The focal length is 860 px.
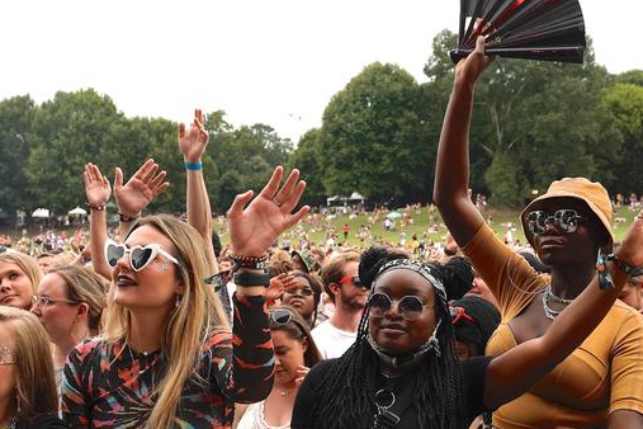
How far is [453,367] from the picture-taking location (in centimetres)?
309

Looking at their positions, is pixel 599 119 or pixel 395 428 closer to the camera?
pixel 395 428

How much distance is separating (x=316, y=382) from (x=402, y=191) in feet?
243

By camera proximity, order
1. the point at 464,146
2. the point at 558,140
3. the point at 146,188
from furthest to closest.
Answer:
the point at 558,140
the point at 146,188
the point at 464,146

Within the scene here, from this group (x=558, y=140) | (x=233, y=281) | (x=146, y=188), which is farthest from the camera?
(x=558, y=140)

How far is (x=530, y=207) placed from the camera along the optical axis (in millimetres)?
3582

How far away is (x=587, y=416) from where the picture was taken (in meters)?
3.23

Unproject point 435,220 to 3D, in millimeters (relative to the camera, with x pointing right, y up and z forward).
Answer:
(7510, -390, 57123)

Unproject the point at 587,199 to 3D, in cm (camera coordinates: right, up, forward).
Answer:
(104, 6, 343)

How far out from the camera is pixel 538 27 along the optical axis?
3527mm

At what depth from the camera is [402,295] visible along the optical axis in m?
3.15

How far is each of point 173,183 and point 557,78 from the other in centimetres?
3396

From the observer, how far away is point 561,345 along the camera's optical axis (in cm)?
290

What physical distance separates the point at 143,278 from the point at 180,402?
464 millimetres

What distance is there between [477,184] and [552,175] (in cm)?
893

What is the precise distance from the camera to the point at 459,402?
3.02 meters

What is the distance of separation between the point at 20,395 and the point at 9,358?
0.45 feet

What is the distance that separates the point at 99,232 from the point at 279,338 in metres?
1.68

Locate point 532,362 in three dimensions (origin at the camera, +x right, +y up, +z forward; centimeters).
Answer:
(72, -50, 295)

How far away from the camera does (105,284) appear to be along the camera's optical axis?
491 centimetres

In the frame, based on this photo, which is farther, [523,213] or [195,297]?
[523,213]

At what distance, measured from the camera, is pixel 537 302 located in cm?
355

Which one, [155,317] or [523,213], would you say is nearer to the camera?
[155,317]
